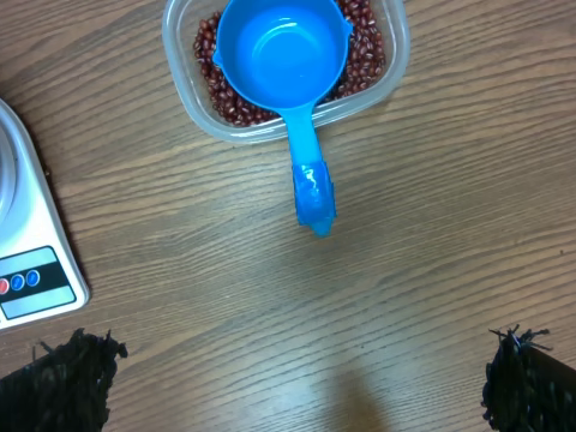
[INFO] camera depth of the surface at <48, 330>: 37.2 centimeters
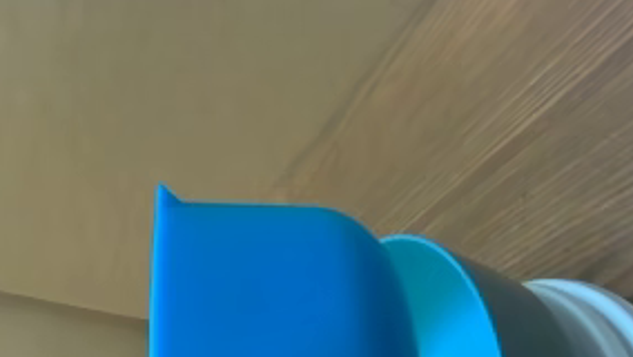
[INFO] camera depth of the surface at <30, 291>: 94.5 centimeters
